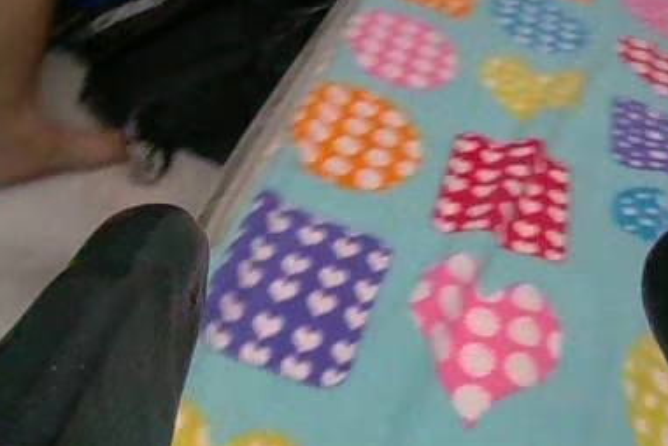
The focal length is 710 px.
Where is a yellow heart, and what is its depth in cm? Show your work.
Location: (525, 90)
Edges: (483, 80), (577, 101)
Apparent span = sqrt((577 - 483)**2 + (101 - 80)**2) = 96 px
Physical span ~ 11.1 cm
Depth = focal length * physical span / apparent span = 710 * 11.1 / 96 = 82.1 cm
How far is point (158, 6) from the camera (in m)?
1.127
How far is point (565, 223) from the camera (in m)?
0.644
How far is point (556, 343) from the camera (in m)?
0.541
